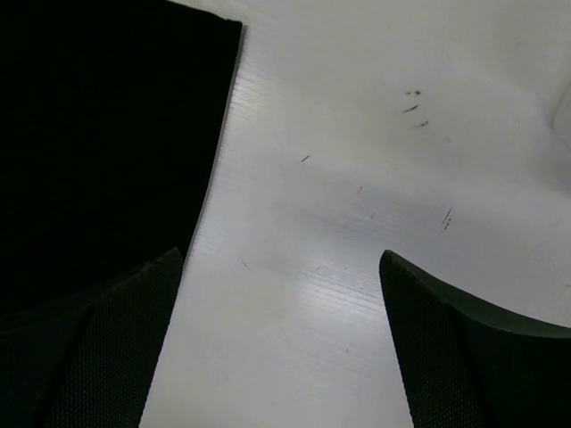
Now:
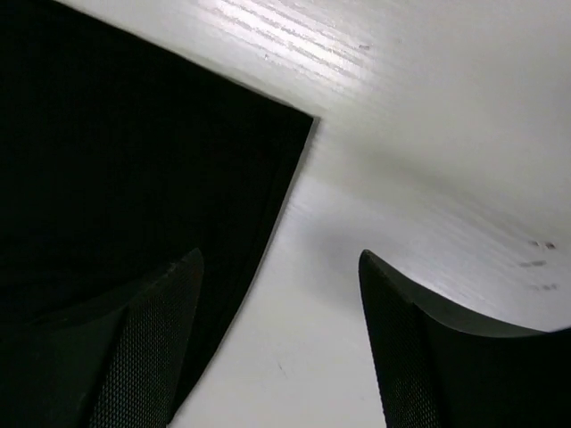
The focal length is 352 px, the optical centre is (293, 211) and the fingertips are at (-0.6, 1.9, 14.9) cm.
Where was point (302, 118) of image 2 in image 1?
[231, 33]
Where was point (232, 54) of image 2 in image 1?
out of view
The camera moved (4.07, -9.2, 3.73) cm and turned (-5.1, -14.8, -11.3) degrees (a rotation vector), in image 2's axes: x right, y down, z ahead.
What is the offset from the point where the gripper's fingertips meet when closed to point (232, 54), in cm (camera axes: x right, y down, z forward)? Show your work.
Same point in image 1: out of view, so can't triangulate
Depth ≈ 18.3 cm
Right of the camera = (x - centre x) · depth / focal length = (232 - 293) · 18.3 / 352 = -3.2 cm
Down from the camera = (y - centre y) · depth / focal length = (54 - 211) · 18.3 / 352 = -8.2 cm
From the fingertips = (right, down, depth) - fingertips = (-3.2, -8.2, 18.3) - (-0.6, 1.9, 14.9) = (-2.6, -10.1, 3.4) cm
Between the fingers? no
